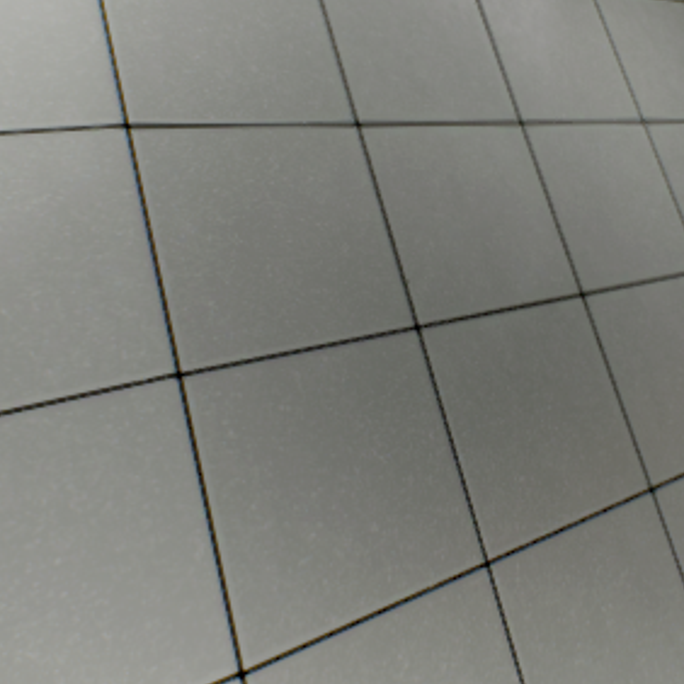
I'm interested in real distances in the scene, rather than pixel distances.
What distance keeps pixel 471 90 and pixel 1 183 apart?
1.10 metres

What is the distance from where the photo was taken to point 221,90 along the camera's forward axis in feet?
5.52

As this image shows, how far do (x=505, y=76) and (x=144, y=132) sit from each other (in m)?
0.99

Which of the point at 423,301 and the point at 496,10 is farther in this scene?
the point at 496,10

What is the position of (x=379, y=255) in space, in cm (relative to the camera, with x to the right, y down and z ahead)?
(9, -20, 172)

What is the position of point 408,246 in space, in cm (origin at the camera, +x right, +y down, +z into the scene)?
(16, -22, 175)

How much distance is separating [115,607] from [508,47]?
1623 millimetres

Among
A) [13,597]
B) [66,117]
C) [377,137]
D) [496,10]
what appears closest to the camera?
[13,597]

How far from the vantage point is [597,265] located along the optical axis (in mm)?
1968

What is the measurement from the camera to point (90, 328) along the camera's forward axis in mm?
1476

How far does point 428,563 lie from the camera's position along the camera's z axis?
61.9 inches

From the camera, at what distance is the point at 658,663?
1.71m

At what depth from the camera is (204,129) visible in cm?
164

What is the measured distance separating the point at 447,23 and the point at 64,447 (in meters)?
1.38

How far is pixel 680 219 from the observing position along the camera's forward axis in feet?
7.07

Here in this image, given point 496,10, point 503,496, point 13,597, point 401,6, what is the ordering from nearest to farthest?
point 13,597 → point 503,496 → point 401,6 → point 496,10

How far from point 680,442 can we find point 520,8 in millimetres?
1314

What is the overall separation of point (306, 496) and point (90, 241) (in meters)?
0.60

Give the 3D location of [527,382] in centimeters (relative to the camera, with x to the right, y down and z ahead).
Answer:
(44, 9, 178)

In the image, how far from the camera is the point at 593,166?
2069mm

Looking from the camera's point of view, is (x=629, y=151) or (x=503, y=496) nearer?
(x=503, y=496)

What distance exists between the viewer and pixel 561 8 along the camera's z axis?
87.1 inches

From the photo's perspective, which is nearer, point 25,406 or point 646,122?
point 25,406
